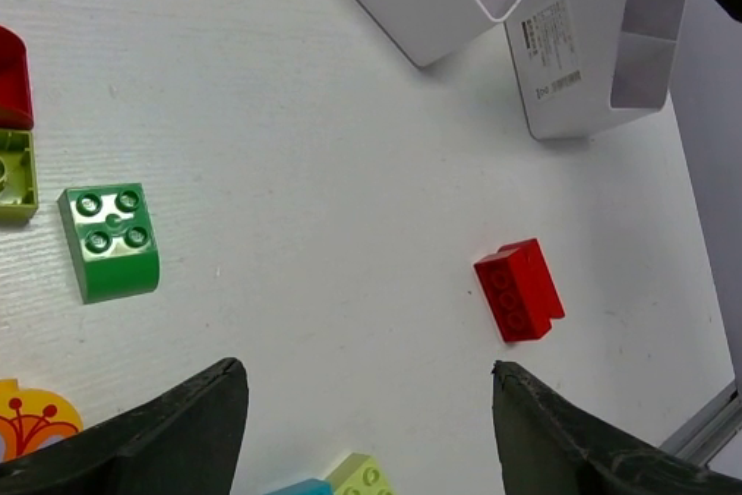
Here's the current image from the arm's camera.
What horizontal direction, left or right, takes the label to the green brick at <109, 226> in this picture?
Left.
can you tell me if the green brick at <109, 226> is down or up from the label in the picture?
Down.
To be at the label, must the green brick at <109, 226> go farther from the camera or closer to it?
Farther.
